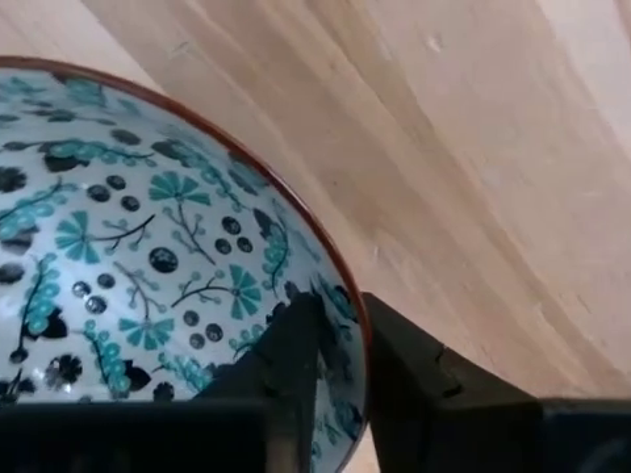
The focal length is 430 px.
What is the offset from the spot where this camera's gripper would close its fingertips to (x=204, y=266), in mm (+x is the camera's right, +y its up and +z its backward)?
(-37, 11, -9)

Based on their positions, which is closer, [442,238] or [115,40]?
[115,40]

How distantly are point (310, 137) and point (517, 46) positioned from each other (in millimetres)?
61

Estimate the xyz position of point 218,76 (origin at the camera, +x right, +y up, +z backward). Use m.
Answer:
(-0.028, 0.046, -0.121)

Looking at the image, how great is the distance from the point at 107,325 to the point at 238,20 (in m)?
0.095

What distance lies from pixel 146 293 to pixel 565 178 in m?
0.131

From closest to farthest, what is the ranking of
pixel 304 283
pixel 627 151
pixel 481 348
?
pixel 304 283 → pixel 627 151 → pixel 481 348

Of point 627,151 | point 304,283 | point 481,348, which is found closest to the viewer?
point 304,283

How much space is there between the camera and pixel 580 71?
11.9 centimetres

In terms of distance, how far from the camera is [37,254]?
11.4cm

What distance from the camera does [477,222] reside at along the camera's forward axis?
0.137m

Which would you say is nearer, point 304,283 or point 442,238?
point 304,283

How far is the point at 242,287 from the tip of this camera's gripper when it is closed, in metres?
0.027

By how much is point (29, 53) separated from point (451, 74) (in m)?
0.121

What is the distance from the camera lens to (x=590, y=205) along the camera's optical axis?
0.134 m

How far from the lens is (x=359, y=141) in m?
0.128

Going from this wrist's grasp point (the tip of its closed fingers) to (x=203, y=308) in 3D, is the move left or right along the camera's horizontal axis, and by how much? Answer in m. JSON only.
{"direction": "left", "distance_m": 0.039}

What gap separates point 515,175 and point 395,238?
4.1 centimetres

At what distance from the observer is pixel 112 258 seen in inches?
4.74

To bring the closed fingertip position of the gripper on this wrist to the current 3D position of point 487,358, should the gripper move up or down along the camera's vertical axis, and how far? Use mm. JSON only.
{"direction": "down", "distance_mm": 26}

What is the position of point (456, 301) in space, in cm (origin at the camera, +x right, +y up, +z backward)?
(4.9, -2.3, -15.0)

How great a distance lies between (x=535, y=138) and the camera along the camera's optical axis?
126mm

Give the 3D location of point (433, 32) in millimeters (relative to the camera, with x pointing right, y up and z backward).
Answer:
(31, 55, -116)

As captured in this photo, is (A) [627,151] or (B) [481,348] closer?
(A) [627,151]

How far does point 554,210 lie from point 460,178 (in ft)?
0.105

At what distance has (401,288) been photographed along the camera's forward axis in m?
0.148

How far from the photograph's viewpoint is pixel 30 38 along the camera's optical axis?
118 millimetres
